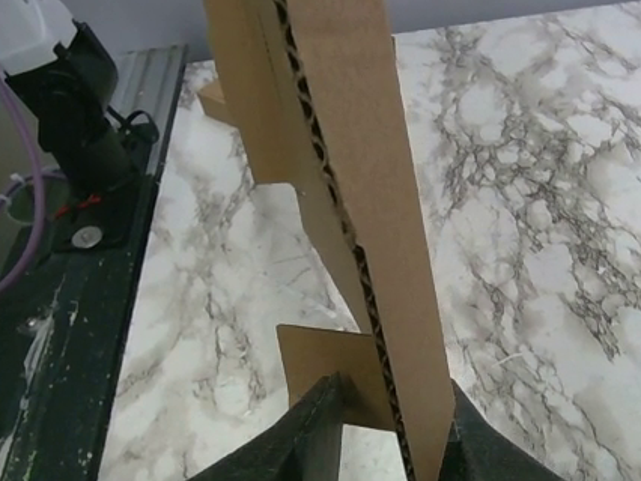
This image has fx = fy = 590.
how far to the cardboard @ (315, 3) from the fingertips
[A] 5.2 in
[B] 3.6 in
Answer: B
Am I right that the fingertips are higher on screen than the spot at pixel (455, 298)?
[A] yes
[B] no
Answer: B
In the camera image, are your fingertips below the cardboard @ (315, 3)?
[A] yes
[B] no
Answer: A
